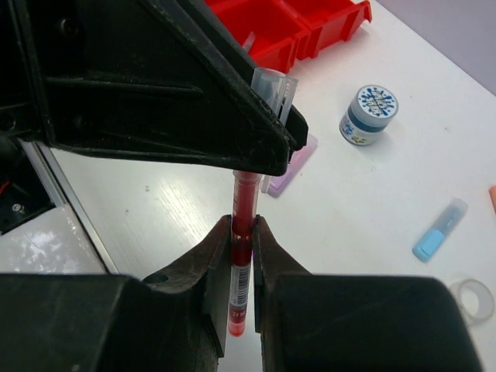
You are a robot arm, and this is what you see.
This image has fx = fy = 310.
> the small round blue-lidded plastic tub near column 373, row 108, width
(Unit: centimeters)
About 6.0 cm, judging by the image.
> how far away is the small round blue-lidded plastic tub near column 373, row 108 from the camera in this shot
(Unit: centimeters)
It's roughly 43.1 cm from the lens.
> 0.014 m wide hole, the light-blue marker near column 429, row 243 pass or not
No.
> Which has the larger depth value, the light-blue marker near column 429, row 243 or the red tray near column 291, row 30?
The red tray, it's more distant.
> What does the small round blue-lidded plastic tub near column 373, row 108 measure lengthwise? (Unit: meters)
Around 0.092 m long.
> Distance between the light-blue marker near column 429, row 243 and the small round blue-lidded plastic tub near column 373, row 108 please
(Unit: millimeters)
roughly 202 mm
